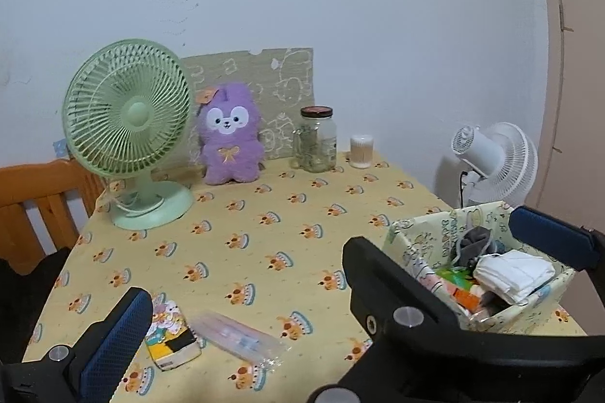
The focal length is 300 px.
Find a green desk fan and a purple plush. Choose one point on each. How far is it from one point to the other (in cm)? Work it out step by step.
Green desk fan: pixel (126, 103), depth ≈ 36.4 cm
Purple plush: pixel (232, 152), depth ≈ 61.1 cm
Difference across the image ≈ 12.2 cm
Depth difference = 61.1 - 36.4 = 24.7 cm
Distance = sqrt(difference across the image^2 + depth difference^2) = sqrt(12.2^2 + 24.7^2) = 27.5 cm
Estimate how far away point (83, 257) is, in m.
0.430
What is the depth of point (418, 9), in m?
0.629
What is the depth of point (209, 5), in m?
0.549
